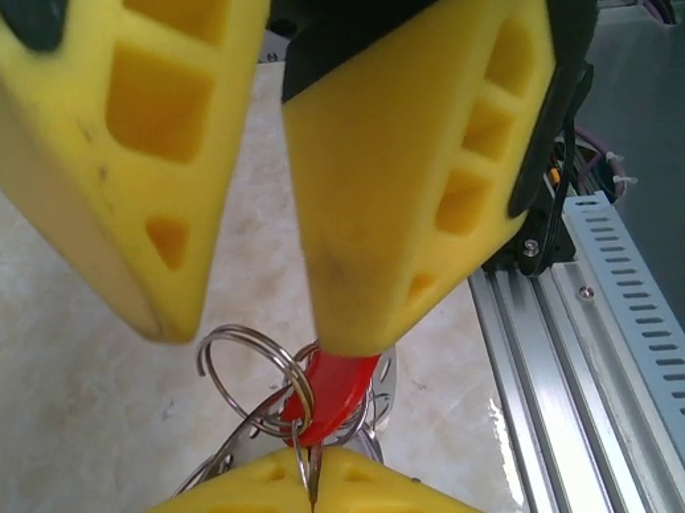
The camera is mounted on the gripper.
Query: Find: distance between gripper tips and the red-tagged key.
Result: 1.8 centimetres.
